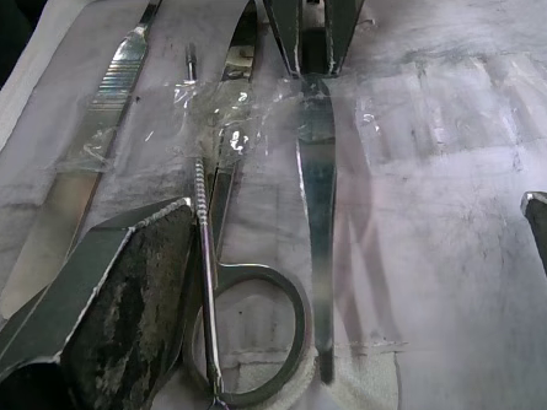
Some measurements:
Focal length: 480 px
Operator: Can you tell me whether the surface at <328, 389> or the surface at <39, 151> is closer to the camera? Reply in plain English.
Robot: When the surface at <328, 389> and the surface at <39, 151> are compared by distance to the camera, the closer is the surface at <328, 389>.
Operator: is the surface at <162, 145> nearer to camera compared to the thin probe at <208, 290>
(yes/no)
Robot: No
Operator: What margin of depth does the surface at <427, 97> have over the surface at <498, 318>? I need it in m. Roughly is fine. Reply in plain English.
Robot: Subtracting the depth of the surface at <498, 318> from that of the surface at <427, 97> gives 0.04 m.
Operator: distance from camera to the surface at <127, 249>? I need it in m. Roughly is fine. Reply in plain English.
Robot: The distance from the camera to the surface at <127, 249> is 0.07 m.
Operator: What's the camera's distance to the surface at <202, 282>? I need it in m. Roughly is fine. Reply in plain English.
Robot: The surface at <202, 282> is at a depth of 0.10 m.
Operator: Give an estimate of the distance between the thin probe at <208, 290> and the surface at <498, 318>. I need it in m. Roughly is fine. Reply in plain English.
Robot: From the thin probe at <208, 290> to the surface at <498, 318> it is 0.05 m.
